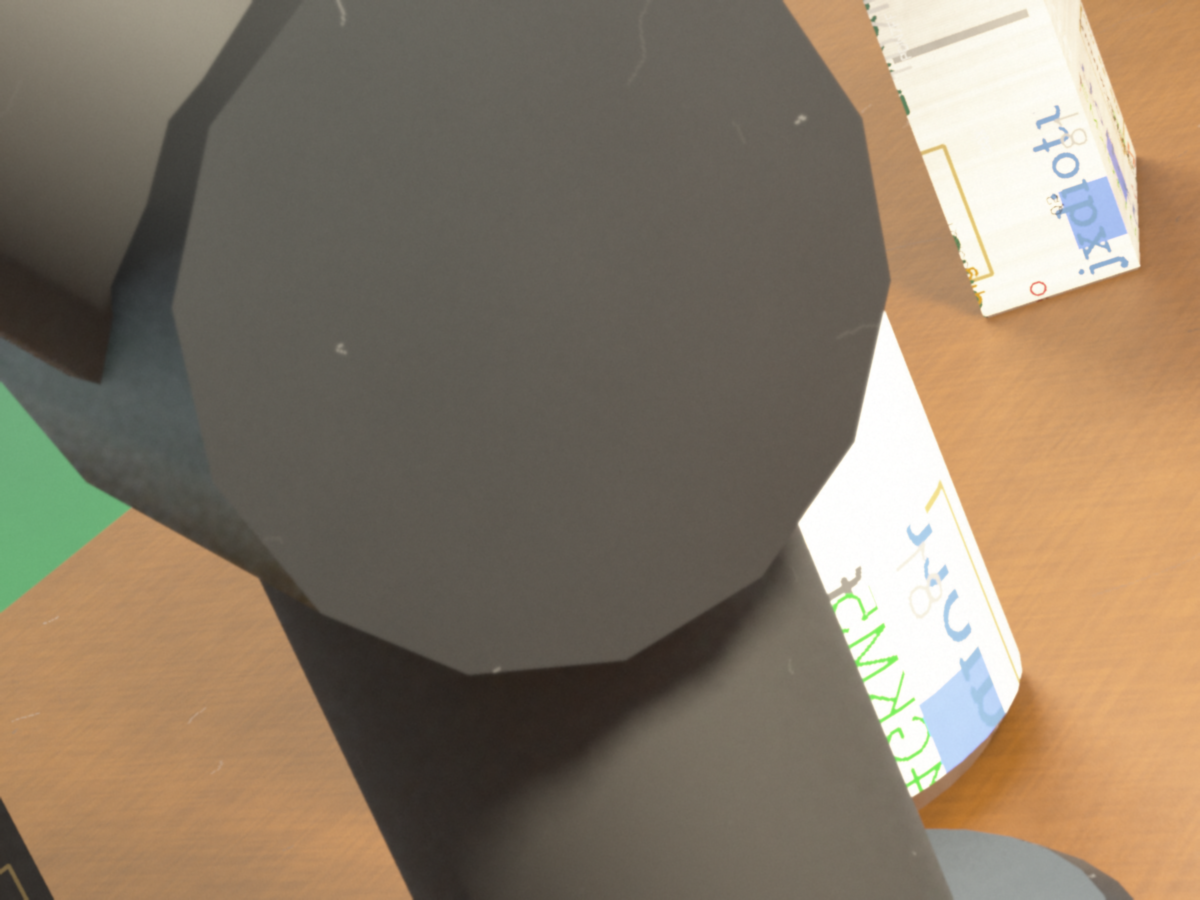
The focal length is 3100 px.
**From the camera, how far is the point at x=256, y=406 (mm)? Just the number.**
310

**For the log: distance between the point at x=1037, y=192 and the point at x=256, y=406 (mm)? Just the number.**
420

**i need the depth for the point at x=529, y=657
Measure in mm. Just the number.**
327

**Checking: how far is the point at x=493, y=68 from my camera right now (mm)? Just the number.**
316

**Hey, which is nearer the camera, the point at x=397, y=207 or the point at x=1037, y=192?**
point at x=397, y=207

